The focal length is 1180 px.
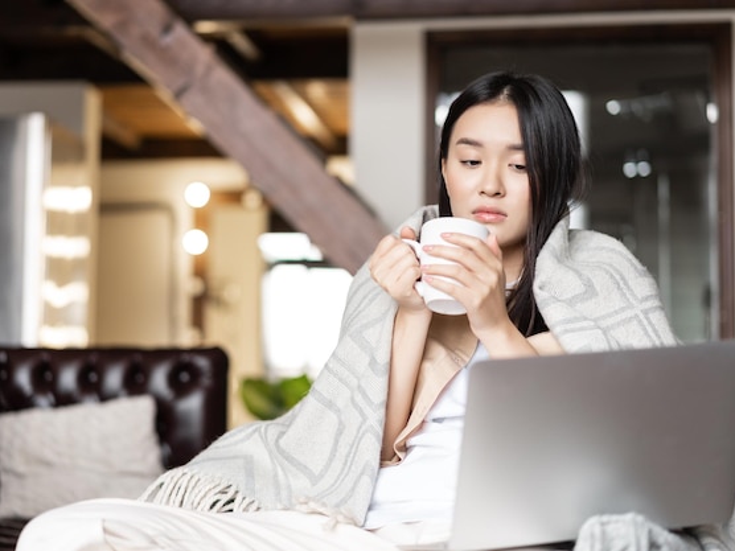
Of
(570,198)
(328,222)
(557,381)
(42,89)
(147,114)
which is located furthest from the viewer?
(147,114)

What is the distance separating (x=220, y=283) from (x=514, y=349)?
26.4 feet

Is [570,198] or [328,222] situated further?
[328,222]

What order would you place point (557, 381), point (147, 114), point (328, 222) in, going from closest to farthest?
point (557, 381) < point (328, 222) < point (147, 114)

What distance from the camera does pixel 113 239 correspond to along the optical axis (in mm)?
9364

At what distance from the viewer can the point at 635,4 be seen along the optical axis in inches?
162

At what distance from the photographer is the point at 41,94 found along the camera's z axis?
6.71 m

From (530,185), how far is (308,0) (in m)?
2.92

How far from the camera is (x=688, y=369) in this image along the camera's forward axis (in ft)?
3.68

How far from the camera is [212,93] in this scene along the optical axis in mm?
3464

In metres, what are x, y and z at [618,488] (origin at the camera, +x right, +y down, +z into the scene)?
(0.25, 0.21, 1.17)

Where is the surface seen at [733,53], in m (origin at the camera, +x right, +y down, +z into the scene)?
(1.42, -0.86, 4.61)

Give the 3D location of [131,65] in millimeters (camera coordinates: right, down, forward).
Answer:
(-1322, -1178, 6610)

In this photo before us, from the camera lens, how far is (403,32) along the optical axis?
4735 mm

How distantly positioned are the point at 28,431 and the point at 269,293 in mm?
6575

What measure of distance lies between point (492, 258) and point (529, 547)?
0.32m

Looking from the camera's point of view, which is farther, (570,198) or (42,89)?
(42,89)

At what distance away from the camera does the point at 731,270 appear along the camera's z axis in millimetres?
4594

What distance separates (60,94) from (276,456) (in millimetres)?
5551

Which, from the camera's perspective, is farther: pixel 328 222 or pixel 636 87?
pixel 636 87

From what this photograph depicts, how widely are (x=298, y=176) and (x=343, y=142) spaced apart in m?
5.78

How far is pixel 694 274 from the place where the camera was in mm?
4769

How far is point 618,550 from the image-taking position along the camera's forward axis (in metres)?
1.16
